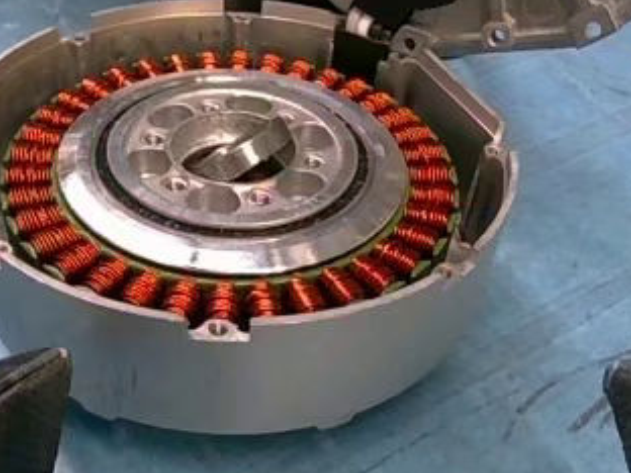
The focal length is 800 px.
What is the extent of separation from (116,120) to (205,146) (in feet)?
0.054

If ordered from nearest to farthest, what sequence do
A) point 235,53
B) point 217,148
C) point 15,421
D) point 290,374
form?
1. point 15,421
2. point 290,374
3. point 217,148
4. point 235,53

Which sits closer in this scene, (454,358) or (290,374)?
(290,374)

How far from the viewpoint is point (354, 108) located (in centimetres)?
15.4

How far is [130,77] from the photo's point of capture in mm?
156

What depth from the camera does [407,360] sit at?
121mm

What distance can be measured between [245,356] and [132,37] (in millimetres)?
85

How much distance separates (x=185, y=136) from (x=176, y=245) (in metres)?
0.029

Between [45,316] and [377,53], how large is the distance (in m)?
0.093

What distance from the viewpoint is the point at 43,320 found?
0.103 metres

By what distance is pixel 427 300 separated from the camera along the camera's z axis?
0.115m

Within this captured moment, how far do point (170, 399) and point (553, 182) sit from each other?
114mm

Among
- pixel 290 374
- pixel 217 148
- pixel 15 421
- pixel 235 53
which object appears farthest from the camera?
pixel 235 53

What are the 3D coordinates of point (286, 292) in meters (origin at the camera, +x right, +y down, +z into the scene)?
(-0.004, 0.009, 0.120)

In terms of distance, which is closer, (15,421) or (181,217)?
(15,421)

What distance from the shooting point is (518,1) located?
0.512 feet

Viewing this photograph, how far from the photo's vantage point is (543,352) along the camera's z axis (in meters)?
0.149

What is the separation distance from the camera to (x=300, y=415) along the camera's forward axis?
0.117m

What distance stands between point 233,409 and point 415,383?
4.0cm

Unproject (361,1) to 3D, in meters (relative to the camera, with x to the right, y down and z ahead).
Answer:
(0.009, -0.047, 0.166)

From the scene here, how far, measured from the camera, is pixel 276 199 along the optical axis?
0.429 ft

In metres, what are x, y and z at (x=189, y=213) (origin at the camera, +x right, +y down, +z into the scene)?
(-0.020, -0.004, 0.126)
